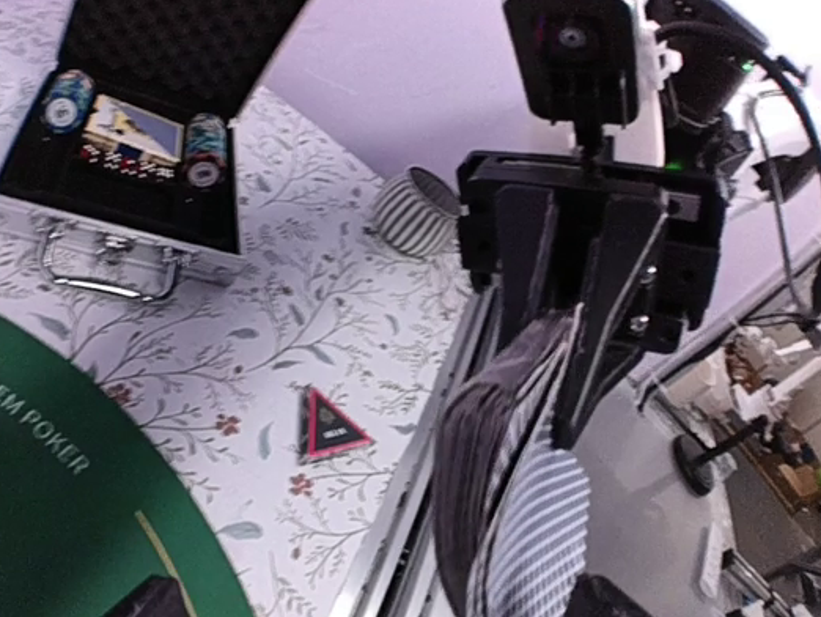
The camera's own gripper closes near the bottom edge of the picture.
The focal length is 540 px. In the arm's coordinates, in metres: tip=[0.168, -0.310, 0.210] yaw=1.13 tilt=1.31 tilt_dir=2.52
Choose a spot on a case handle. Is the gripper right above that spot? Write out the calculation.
Case handle: pixel (52, 233)
Going straight down, the gripper lands at: (376, 607)
Error right in the image ≈ -0.147 m
Error up in the image ≈ 0.241 m
Image right, in the arm's axes = (cos(yaw), sin(yaw)) = (cos(1.13), sin(1.13)) = (0.427, 0.904)
Image up, in the arm's axes = (-sin(yaw), cos(yaw)) = (-0.904, 0.427)
Move = error right × image right + error up × image up = -0.147 × (0.427, 0.904) + 0.241 × (-0.904, 0.427) = (-0.281, -0.030) m
New position = tip + move = (0.168, -0.310) + (-0.281, -0.030) = (-0.113, -0.340) m
Distance to move = √((-0.281)² + (-0.030)²) = 0.283 m
Lined up (within 0.02 m)? 0.283 ≥ 0.02, so no
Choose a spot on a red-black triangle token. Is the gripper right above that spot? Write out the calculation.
Red-black triangle token: pixel (327, 433)
Going straight down, the gripper lands at: (376, 607)
Error right in the image ≈ 0.084 m (measured parallel to the ground, though from here the point appears left of the landing spot)
Error up in the image ≈ 0.191 m
Image right, in the arm's axes = (cos(yaw), sin(yaw)) = (cos(1.13), sin(1.13)) = (0.427, 0.904)
Image up, in the arm's axes = (-sin(yaw), cos(yaw)) = (-0.904, 0.427)
Move = error right × image right + error up × image up = 0.084 × (0.427, 0.904) + 0.191 × (-0.904, 0.427) = (-0.137, 0.157) m
New position = tip + move = (0.168, -0.310) + (-0.137, 0.157) = (0.031, -0.153) m
Distance to move = √((-0.137)² + 0.157²) = 0.208 m
Lined up (within 0.02 m)? 0.208 ≥ 0.02, so no
